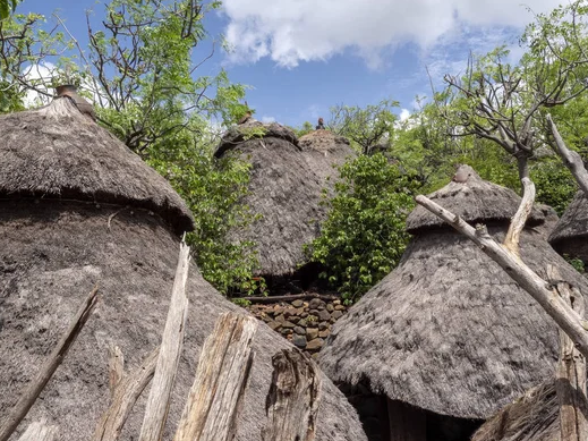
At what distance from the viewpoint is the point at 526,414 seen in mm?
3261

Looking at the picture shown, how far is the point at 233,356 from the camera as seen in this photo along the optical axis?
175cm

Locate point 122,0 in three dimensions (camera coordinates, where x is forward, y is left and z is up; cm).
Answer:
(976, 313, 402)

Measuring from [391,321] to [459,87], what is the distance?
29.8 feet

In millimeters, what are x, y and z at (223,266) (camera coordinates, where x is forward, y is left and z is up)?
(8575, 1121, -740)

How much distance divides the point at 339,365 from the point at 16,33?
8.61m

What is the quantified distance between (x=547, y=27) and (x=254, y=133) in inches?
290

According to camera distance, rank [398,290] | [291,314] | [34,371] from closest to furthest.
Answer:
1. [34,371]
2. [398,290]
3. [291,314]

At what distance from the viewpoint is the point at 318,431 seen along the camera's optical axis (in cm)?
447

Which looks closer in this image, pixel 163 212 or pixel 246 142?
pixel 163 212

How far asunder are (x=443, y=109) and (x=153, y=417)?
577 inches

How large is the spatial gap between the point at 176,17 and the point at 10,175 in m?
6.17

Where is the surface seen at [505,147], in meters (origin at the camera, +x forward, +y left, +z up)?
(13.23, -5.23, 1.79)

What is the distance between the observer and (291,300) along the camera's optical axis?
32.0 feet

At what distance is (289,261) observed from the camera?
10465 mm

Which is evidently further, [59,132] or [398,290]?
[398,290]

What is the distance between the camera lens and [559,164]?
580 inches

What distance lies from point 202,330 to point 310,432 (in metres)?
2.80

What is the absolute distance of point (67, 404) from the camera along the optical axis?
3544 mm

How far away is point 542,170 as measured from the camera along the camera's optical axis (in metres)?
17.1

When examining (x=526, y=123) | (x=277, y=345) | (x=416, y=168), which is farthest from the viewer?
(x=416, y=168)

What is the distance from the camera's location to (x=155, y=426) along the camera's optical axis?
173cm

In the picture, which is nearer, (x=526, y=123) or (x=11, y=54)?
(x=11, y=54)
